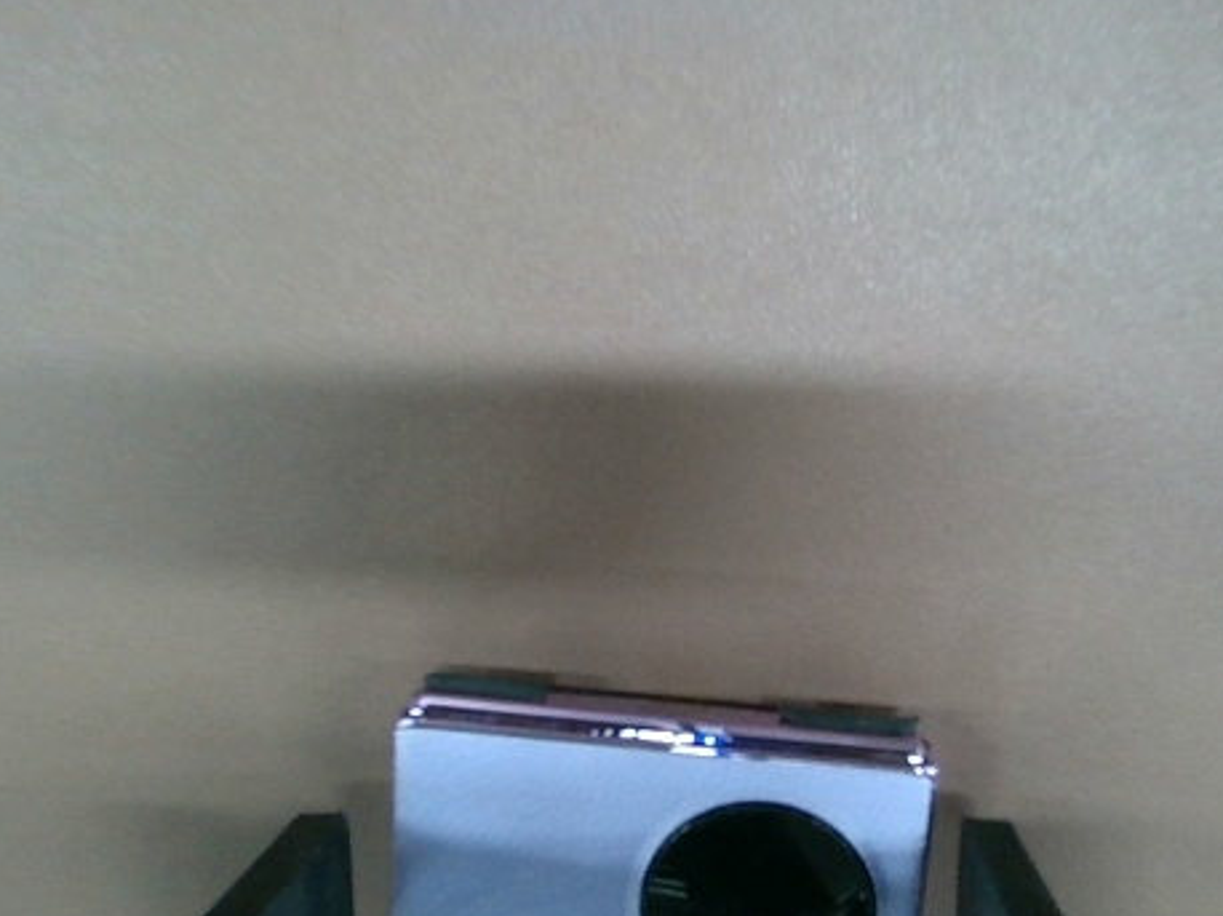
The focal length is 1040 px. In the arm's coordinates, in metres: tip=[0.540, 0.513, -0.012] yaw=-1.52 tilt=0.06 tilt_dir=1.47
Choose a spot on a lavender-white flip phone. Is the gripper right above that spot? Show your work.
Lavender-white flip phone: pixel (543, 890)
Where the gripper would land: (665, 839)
Error right in the image ≈ -0.014 m
Error up in the image ≈ 0.006 m, after correcting for the viewing angle (in raw pixels, the point is below the landing spot)
Image right, in the arm's axes = (cos(yaw), sin(yaw)) = (cos(-1.52), sin(-1.52)) = (0.051, -0.999)
Image up, in the arm's axes = (-sin(yaw), cos(yaw)) = (0.999, 0.051)
Move = error right × image right + error up × image up = -0.014 × (0.051, -0.999) + 0.006 × (0.999, 0.051) = (0.005, 0.014) m
Goal = tip + move = (0.540, 0.513) + (0.005, 0.014) = (0.545, 0.527) m
Length of the move = √(0.005² + 0.014²) = 0.015 m
Lined up (within 0.02 m)? 0.015 < 0.02, so yes
